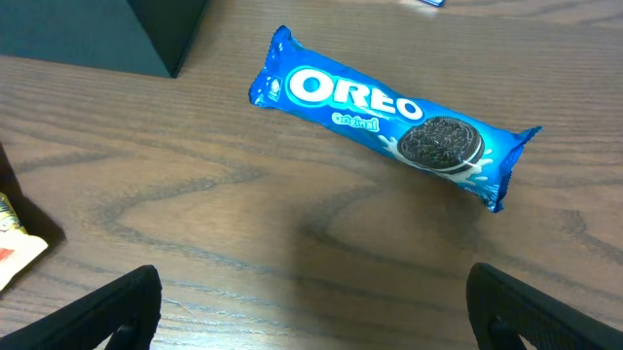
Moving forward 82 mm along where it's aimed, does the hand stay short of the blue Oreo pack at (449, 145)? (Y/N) Y.
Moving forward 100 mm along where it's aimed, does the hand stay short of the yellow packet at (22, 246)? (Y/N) N.
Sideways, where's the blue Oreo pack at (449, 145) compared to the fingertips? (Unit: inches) Right: 3.2 in.
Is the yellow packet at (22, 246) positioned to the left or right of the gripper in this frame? Left.
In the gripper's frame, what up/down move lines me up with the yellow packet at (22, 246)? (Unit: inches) Down: 1.8 in.
